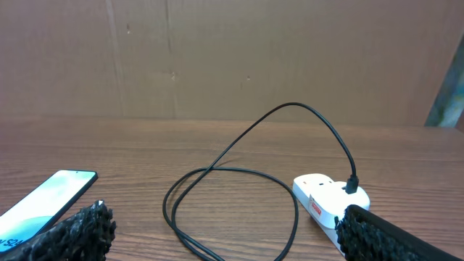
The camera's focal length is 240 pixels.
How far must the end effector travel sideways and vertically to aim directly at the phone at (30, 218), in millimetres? 273 mm to the left, 171 mm down
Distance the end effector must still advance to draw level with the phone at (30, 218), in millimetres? 164 mm
